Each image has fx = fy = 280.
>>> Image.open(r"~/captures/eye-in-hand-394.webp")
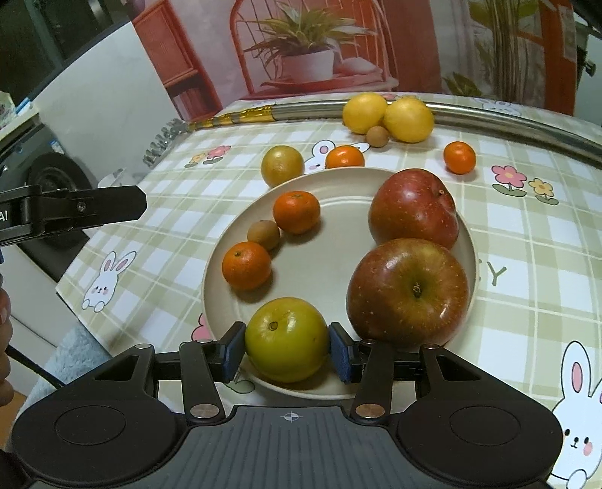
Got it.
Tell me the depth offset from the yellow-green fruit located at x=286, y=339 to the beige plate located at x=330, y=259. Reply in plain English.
Something like 89 mm.
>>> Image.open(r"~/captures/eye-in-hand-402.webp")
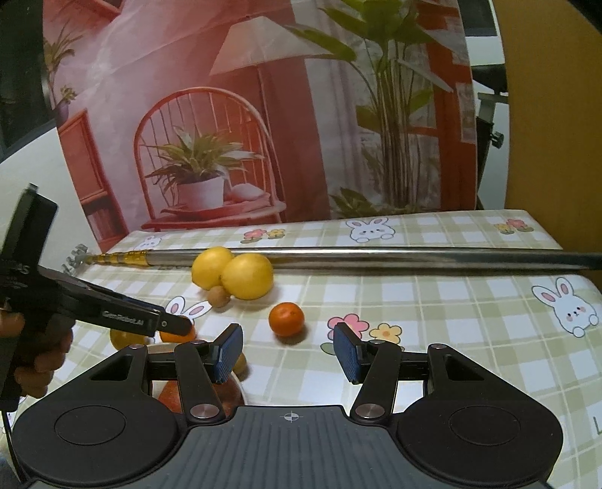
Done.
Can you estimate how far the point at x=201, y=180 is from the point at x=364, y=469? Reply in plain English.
Just about 753 mm.
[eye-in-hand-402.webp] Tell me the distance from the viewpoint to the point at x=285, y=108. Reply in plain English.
Looks like 572 mm.
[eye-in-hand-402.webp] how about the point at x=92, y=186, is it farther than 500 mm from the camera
Yep.
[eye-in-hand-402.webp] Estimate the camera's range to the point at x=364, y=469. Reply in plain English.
It's about 39 mm away.
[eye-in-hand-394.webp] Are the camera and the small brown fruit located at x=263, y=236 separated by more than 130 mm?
Yep.
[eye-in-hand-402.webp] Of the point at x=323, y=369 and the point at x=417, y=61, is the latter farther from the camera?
Yep.
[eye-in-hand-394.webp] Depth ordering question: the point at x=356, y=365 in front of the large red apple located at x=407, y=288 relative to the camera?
Yep.
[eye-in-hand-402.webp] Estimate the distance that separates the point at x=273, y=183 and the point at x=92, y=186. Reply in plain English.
Just about 618 mm.
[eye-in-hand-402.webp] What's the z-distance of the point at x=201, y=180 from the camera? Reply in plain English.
Roughly 704 mm from the viewpoint.
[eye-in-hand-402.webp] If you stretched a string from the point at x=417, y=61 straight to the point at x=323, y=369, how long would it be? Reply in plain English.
roughly 629 mm
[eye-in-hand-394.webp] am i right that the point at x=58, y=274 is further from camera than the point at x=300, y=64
Yep.
